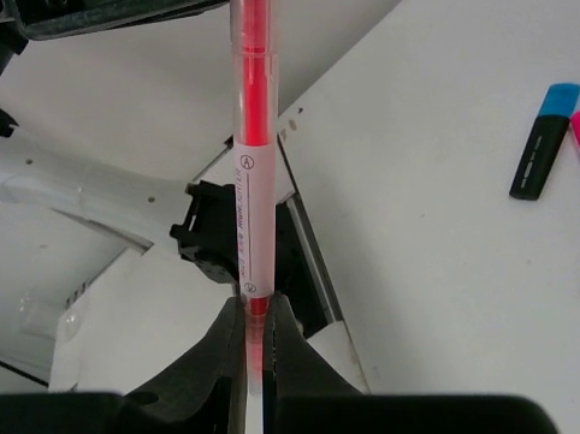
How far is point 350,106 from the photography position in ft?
2.03

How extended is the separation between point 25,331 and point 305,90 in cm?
64.0

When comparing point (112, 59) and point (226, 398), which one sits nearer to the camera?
point (226, 398)

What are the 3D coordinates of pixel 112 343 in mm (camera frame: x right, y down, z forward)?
(-292, 208, 762)

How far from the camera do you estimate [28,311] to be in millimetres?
823

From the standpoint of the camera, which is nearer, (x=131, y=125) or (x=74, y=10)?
(x=74, y=10)

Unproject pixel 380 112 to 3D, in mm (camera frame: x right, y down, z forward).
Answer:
(107, -123, 572)

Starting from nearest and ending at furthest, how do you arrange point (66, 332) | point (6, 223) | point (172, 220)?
point (172, 220)
point (6, 223)
point (66, 332)

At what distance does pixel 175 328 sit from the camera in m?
0.65

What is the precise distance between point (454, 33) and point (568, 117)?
0.20 m

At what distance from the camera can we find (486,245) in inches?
15.64

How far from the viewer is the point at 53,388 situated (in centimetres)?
83.5

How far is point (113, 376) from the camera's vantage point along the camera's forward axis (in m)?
0.71

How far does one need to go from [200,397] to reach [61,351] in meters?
0.95

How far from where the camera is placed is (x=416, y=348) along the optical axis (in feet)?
1.30

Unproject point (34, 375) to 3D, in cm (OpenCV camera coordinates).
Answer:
(-61.1, 37.9, 109.2)

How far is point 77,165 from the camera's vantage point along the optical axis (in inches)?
17.79

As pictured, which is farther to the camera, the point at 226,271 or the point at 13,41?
the point at 226,271

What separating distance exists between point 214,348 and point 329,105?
589 millimetres

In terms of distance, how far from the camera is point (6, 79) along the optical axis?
0.65 meters

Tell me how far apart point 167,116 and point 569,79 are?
536 mm

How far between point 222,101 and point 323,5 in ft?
0.66

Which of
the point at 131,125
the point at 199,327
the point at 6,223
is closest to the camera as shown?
the point at 199,327
